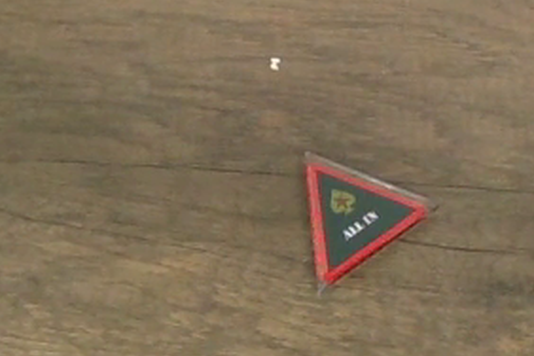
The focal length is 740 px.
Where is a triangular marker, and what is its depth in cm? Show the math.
Location: (358, 211)
Edges: (328, 283), (370, 178)
Apparent size = sqrt((370 - 328)^2 + (283 - 178)^2) = 113 px
Real size: about 5.5 cm
Depth = focal length * real size / apparent size = 740 * 5.5 / 113 = 36.0 cm
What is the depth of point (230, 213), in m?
0.358
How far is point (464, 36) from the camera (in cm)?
41.4
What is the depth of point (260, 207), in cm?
35.9
